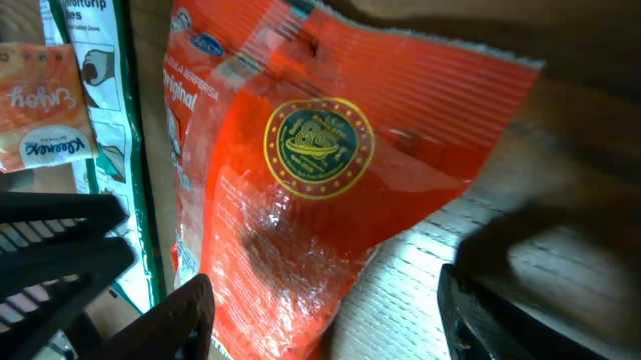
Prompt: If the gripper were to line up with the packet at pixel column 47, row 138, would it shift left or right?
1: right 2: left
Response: 2

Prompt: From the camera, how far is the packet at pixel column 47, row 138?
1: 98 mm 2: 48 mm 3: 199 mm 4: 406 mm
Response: 3

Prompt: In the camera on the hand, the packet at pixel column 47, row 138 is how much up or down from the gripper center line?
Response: Up by 11 mm.

